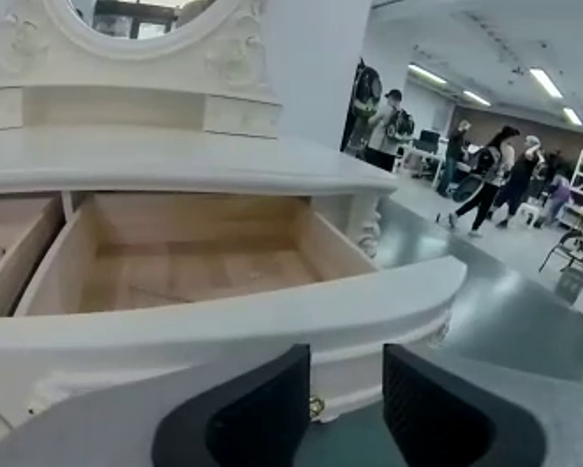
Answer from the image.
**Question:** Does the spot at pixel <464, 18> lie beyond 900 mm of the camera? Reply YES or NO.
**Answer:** YES.

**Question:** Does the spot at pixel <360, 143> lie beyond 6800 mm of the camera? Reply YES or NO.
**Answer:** NO.

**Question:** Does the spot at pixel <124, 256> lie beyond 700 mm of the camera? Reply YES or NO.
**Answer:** NO.

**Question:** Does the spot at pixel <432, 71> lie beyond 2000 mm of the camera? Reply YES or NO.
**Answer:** YES.

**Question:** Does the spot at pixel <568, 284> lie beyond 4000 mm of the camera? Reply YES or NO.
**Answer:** NO.

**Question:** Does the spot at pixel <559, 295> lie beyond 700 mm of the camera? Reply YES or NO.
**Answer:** YES.

